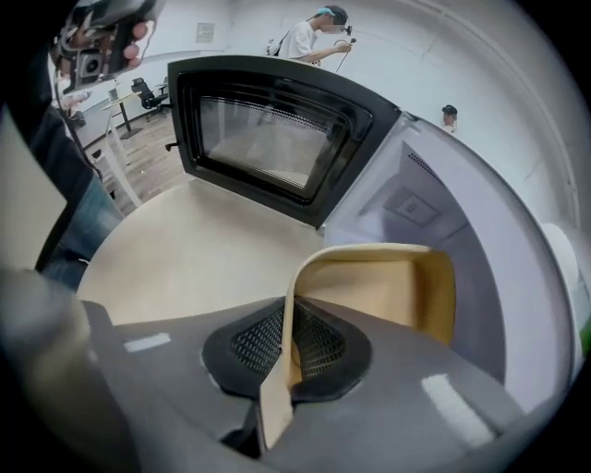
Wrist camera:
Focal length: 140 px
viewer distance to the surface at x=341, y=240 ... 0.285 metres
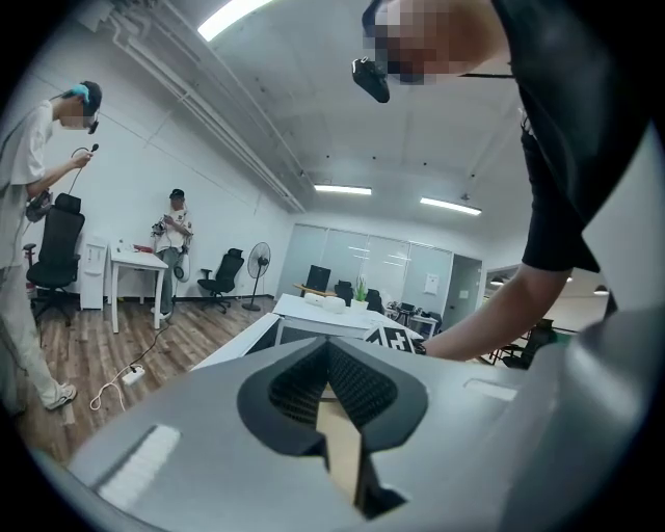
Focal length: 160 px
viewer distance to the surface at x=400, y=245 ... 4.112 metres
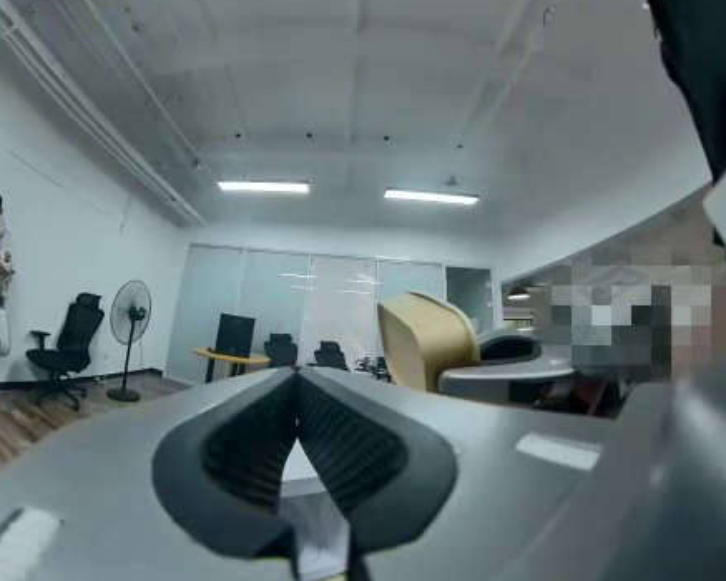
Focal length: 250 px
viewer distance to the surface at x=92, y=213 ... 1.777 metres
